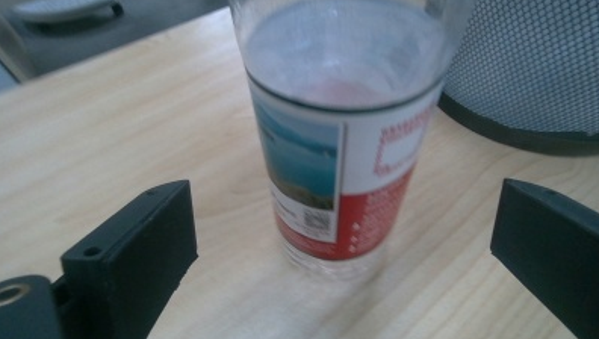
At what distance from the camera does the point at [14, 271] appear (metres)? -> ~0.201 m
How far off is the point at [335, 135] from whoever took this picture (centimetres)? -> ~9.1 cm
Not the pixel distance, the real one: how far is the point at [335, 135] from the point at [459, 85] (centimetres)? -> ~19.0 cm
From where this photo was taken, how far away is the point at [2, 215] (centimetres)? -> ~22.7 cm
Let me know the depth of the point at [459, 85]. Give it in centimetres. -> ~23.9 cm
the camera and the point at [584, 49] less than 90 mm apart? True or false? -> false
